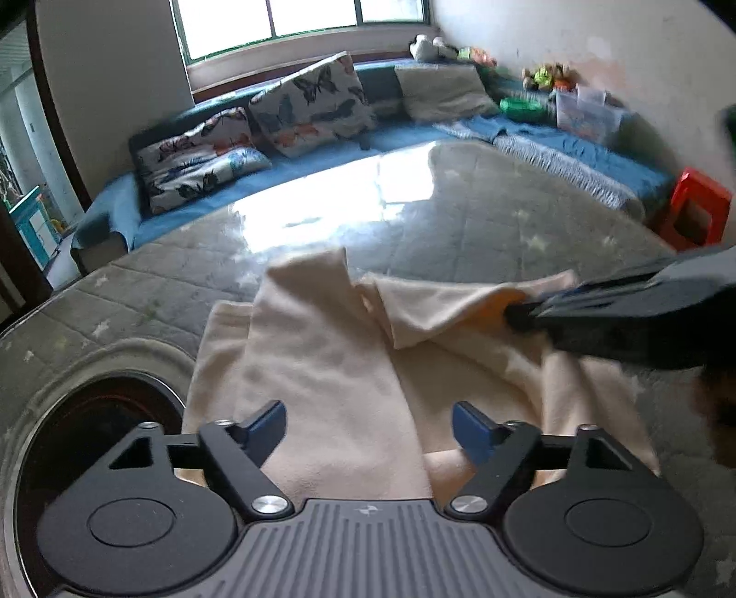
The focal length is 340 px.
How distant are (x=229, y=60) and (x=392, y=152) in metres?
2.21

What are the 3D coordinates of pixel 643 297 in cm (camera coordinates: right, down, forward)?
(11.3, -1.1, 10.6)

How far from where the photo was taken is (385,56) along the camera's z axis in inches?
72.84

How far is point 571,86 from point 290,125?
166.2cm

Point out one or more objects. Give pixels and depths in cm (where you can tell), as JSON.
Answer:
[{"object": "red stool", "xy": [698, 206]}, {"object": "cream garment", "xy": [331, 363], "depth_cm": 21.0}, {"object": "round black cooktop", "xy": [92, 414], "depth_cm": 20.8}, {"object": "grey quilted table", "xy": [482, 229], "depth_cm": 30.8}]

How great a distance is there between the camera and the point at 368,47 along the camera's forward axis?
6.544ft

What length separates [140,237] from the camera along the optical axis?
110.1cm

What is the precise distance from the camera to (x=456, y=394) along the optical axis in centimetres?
18.7

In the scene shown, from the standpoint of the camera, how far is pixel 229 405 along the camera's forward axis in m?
0.20

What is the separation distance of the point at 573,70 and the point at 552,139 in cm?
66.5

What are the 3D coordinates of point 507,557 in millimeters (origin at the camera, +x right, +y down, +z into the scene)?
(25, 42, 47)

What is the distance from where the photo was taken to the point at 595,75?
1.22 m

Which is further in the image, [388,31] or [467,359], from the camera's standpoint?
[388,31]

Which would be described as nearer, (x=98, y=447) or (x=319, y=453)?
(x=319, y=453)

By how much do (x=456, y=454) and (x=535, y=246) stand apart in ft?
0.71

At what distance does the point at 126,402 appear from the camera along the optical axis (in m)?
0.22

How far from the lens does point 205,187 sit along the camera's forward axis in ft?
4.21

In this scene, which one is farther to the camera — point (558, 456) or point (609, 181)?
point (609, 181)
